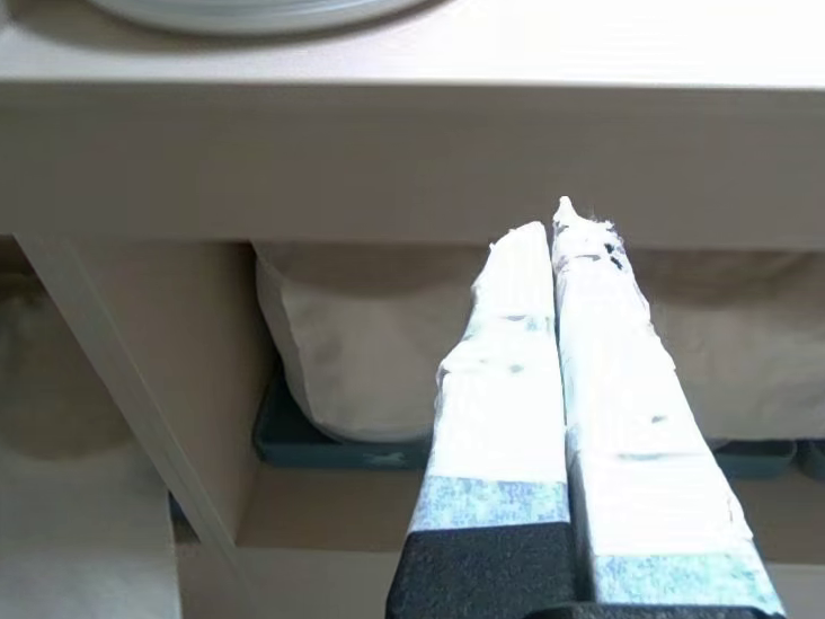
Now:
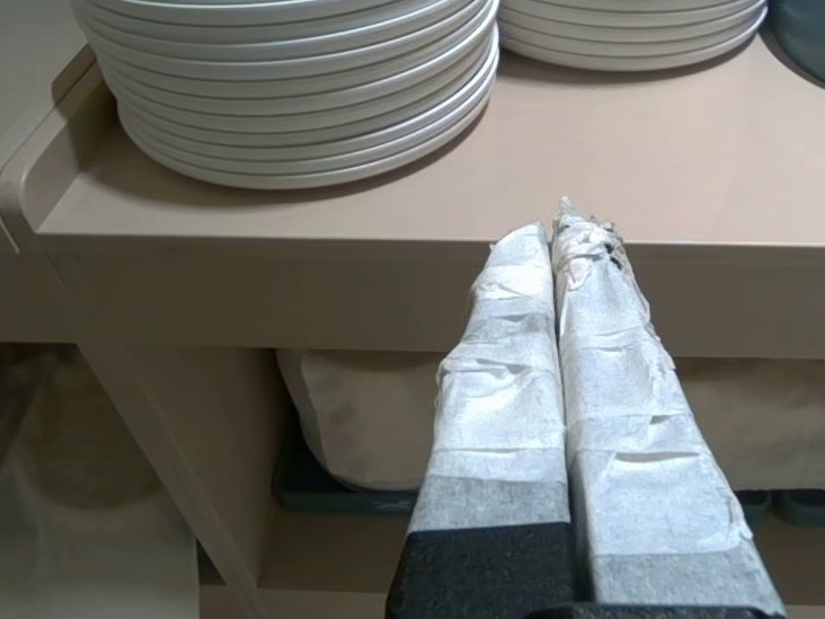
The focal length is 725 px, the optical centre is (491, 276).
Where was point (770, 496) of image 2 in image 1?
[795, 447]
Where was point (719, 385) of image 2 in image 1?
[743, 313]
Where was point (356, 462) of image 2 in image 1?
[343, 408]
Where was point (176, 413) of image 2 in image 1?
[136, 333]
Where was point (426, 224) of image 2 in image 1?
[413, 69]
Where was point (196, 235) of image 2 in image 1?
[141, 81]
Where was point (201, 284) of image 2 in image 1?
[150, 149]
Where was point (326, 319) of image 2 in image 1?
[297, 196]
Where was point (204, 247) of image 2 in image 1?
[151, 96]
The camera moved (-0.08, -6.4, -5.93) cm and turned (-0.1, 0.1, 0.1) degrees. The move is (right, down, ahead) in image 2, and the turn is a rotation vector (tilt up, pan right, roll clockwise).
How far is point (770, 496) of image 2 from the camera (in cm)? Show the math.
Match in image 1: (795, 447)
Lens distortion: small
With the camera's turn undone = (795, 447) rotated by (0.1, -0.1, -0.1) degrees = (794, 445)
Parallax in y = 445 − 496 = -51 px
Pixels from centre = 445 − 276 = 169 px
Depth = (focal length × move down − pixels from centre × move ahead) ÷ parallax = (725 × (-6.4) − 169 × (-5.93)) ÷ (-51) = (-4640 − (-1002.17)) ÷ (-51) = -3637.83 ÷ (-51) = 71.3 cm
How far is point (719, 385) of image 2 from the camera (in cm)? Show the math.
Match in image 1: (743, 313)
Lens distortion: small
With the camera's turn undone = (743, 313) rotated by (0.1, -0.1, -0.1) degrees = (742, 311)
Parallax in y = 311 − 385 = -74 px
Pixels from centre = 311 − 276 = 35 px
Depth = (focal length × move down − pixels from centre × move ahead) ÷ parallax = (725 × (-6.4) − 35 × (-5.93)) ÷ (-74) = (-4640 − (-207.55)) ÷ (-74) = -4432.45 ÷ (-74) = 59.9 cm
